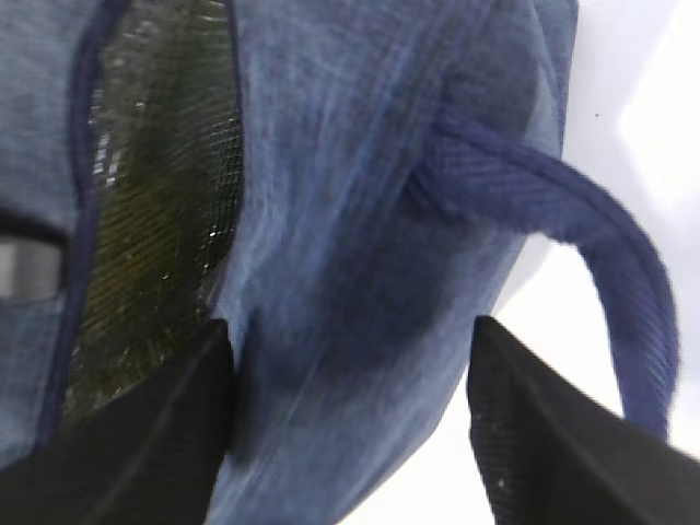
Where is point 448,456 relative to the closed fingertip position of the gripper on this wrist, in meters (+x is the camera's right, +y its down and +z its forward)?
(0.056, 0.095, 0.183)

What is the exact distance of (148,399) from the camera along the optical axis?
0.084m

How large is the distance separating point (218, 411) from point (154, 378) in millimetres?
19

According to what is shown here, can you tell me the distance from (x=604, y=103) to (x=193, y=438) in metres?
0.231

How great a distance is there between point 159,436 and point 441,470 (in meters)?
0.265

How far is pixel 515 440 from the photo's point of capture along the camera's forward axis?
0.291ft

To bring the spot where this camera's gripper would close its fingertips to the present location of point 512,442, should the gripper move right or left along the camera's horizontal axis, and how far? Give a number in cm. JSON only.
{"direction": "right", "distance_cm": 2.8}

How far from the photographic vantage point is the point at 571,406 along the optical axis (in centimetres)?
8.3

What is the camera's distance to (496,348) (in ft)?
0.333

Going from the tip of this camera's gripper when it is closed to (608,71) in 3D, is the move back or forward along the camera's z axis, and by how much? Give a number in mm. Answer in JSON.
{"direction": "forward", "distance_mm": 123}

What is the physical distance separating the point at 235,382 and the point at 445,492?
0.234m

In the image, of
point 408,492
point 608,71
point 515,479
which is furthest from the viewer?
point 408,492

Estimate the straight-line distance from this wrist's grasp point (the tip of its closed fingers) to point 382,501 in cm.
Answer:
24.8

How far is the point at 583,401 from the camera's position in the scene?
8.3cm

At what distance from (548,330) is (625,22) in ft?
0.469

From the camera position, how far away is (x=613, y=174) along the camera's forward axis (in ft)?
0.819

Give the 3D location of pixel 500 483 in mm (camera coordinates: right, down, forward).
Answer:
(27, 44, 98)

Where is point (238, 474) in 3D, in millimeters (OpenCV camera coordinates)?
(-24, 49, 115)

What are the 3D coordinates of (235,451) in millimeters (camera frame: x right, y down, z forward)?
(-25, 45, 115)

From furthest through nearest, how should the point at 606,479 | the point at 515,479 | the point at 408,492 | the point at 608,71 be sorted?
1. the point at 408,492
2. the point at 608,71
3. the point at 515,479
4. the point at 606,479

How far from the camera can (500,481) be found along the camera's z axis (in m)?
0.098

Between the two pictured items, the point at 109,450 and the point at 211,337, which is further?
the point at 211,337

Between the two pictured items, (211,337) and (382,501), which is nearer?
(211,337)

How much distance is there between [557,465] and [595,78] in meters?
0.220

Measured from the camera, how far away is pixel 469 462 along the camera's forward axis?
29.7 centimetres

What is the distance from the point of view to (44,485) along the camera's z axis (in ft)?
0.204

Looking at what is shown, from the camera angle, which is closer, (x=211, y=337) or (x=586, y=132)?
(x=211, y=337)
